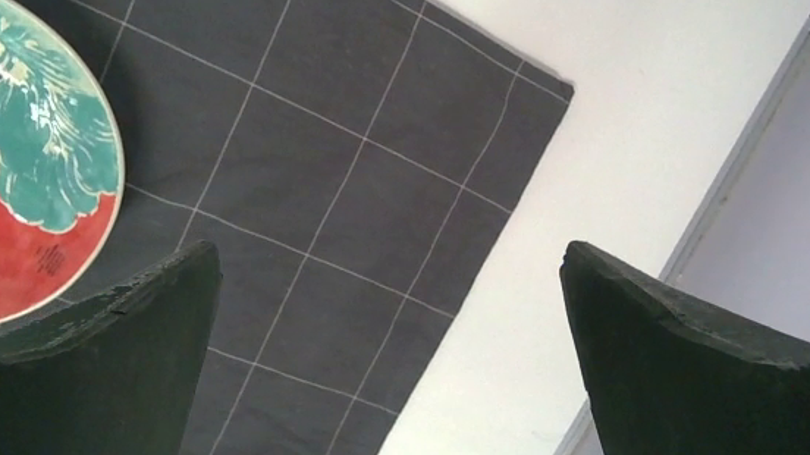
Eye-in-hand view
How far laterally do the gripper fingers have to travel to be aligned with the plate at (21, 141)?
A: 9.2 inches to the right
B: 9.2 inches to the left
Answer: B
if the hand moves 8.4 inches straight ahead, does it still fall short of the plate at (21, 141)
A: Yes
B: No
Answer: B
